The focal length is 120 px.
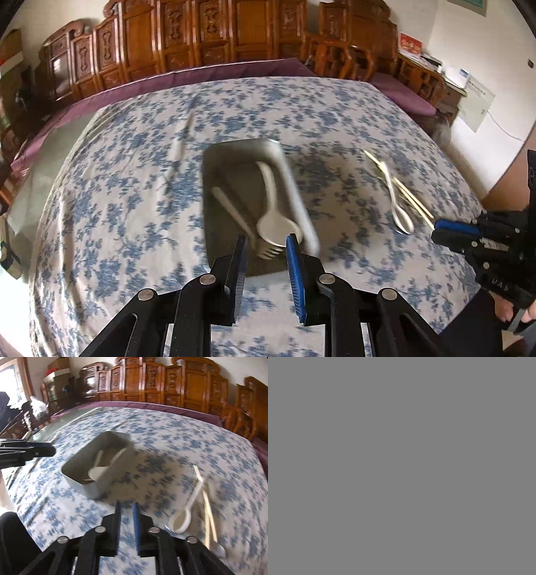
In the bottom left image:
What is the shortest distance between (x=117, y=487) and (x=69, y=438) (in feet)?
1.252

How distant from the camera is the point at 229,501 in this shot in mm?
228

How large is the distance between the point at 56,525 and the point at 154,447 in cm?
35.7

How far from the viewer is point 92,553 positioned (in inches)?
2.01

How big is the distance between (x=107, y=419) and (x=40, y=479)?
1.459 feet

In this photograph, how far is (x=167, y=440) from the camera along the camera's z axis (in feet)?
1.390

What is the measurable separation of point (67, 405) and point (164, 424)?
1.698m

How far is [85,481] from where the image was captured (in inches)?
11.82

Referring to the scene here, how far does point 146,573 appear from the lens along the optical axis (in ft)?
0.474

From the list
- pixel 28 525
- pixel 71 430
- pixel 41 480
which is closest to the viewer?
pixel 28 525

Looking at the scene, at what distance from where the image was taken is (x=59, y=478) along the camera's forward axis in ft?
1.041

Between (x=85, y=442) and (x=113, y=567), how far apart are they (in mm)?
428

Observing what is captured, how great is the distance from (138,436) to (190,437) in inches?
8.03

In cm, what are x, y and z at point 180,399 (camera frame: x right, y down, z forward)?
(48.2, -69.6, 107.0)

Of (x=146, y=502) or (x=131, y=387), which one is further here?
(x=131, y=387)

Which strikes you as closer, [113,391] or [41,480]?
[41,480]

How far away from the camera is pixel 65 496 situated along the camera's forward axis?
0.878 feet

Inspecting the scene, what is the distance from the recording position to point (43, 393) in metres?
1.316

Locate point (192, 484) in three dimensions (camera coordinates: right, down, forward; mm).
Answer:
(147, 43, 277)

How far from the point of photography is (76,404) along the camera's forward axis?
1617 millimetres

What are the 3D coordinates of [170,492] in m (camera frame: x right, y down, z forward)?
(0.084, 0.059, 0.266)

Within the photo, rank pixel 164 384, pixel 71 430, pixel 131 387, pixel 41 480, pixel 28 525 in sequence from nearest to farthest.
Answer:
pixel 28 525 < pixel 41 480 < pixel 71 430 < pixel 164 384 < pixel 131 387

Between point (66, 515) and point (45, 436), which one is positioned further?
point (45, 436)
